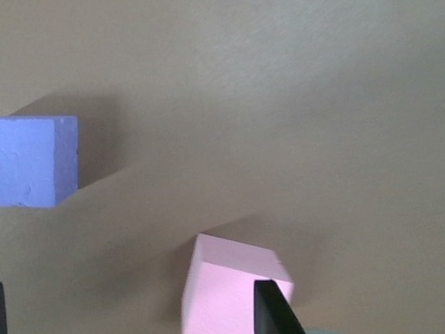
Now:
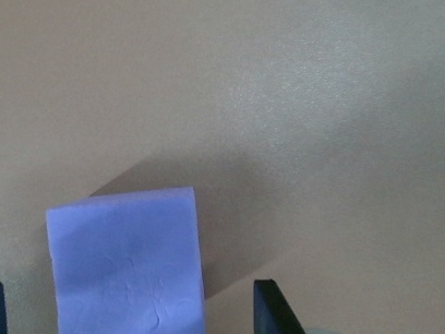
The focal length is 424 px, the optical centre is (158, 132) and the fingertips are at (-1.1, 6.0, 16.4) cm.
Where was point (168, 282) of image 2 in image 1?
[37, 168]
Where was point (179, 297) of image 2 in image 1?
[43, 177]
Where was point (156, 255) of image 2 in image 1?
[31, 152]
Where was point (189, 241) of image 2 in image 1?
[50, 148]
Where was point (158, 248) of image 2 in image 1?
[33, 148]
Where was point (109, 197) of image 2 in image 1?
[12, 116]
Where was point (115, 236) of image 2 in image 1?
[9, 140]
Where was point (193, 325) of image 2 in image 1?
[49, 193]
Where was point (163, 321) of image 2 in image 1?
[32, 190]
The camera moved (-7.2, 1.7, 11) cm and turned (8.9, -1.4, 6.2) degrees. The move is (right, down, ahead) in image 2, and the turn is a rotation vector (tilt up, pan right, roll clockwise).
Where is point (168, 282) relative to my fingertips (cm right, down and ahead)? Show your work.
Match in image 1: (37, 168)
Lens distortion: small
Corrected for the turn = (37, 168) rotated by (-8.9, 1.4, -6.2) degrees = (53, 248)
Disparity in x = 53 − 168 = -115 px
Pixels from centre = 53 − 158 = -105 px
Depth = (focal length × move right − pixels from centre × move ahead) / disparity = (424 × (-7.2) − (-105) × 11) / (-115) = (-3052.8 − (-1155)) / (-115) = -1897.8 / (-115) = 16.5 cm
Right of the camera = (x − centre x) × depth / focal length = (168 − 158) × 16.5 / 424 = 0.4 cm
Down from the camera = (y − centre y) × depth / focal length = (282 − 132) × 16.5 / 424 = 5.8 cm
Offset = (right, down, depth) − fingertips = (0.4, 5.8, 16.5) − (-1.1, 6.0, 16.4) = (1.5, -0.2, 0.1) cm
Would the fingertips close on that exact spot? yes
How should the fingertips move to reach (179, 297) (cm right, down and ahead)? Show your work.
Match in image 1: (43, 177)
Lens distortion: small
Corrected for the turn = (43, 177) rotated by (-8.9, 1.4, -6.2) degrees = (60, 257)
Disparity in x = 60 − 179 = -119 px
Pixels from centre = 60 − 158 = -98 px
Depth = (focal length × move right − pixels from centre × move ahead) / disparity = (424 × (-7.2) − (-98) × 11) / (-119) = (-3052.8 − (-1078)) / (-119) = -1974.8 / (-119) = 16.6 cm
Right of the camera = (x − centre x) × depth / focal length = (179 − 158) × 16.6 / 424 = 0.8 cm
Down from the camera = (y − centre y) × depth / focal length = (297 − 132) × 16.6 / 424 = 6.5 cm
Offset = (right, down, depth) − fingertips = (0.8, 6.5, 16.6) − (-1.1, 6.0, 16.4) = (1.9, 0.5, 0.2) cm
Would the fingertips close on that exact spot? yes
